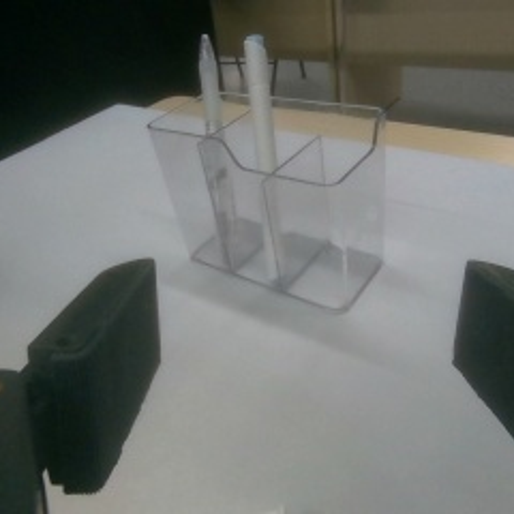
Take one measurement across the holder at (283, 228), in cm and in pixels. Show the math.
Physical size ≈ 13.1 cm
Edges: (172, 198), (381, 205)
Size in the image = √((381 - 172)² + (205 - 198)²) = 209 px
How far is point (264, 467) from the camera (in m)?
0.206
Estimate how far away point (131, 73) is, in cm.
127.3
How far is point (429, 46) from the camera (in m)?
1.588
